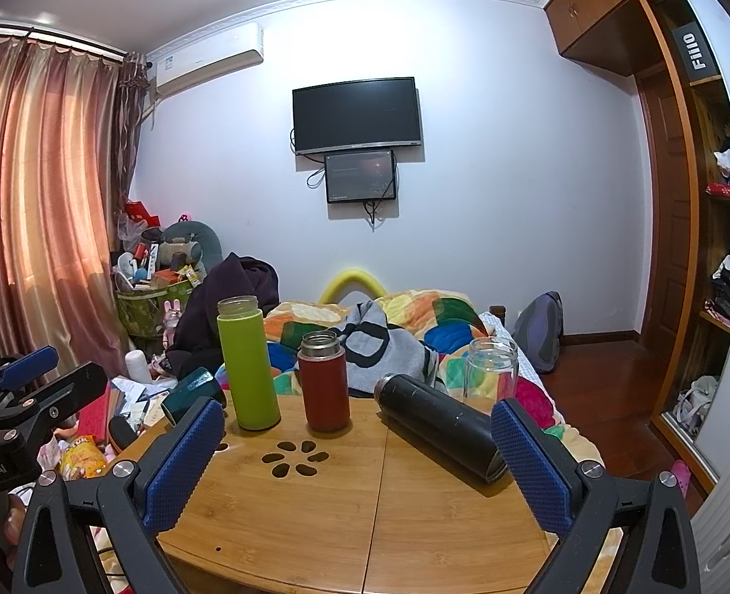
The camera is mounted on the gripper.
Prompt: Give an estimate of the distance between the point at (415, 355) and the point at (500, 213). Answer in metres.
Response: 1.454 metres

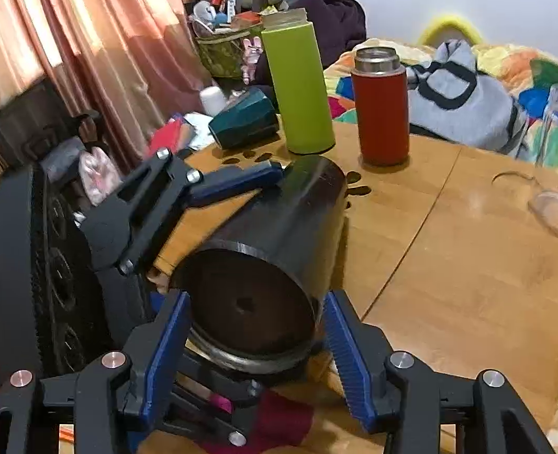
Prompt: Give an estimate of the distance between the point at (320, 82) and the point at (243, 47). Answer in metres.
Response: 1.629 metres

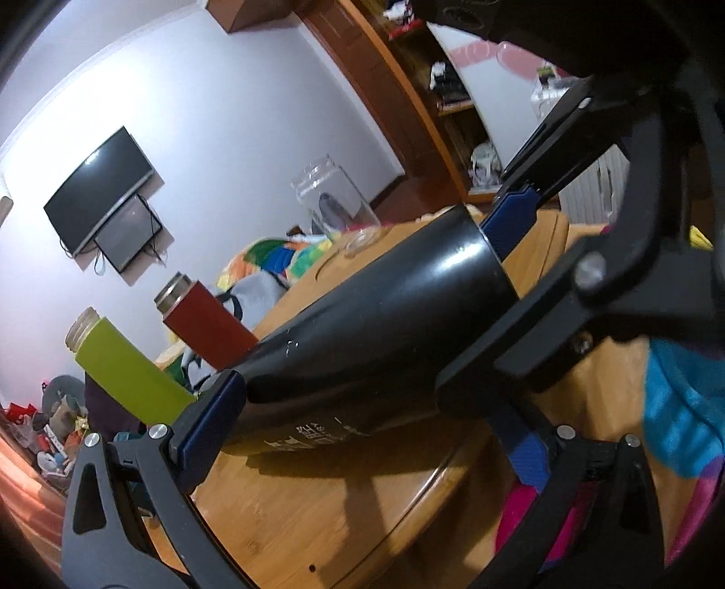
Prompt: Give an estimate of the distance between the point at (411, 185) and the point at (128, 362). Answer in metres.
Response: 2.546 metres

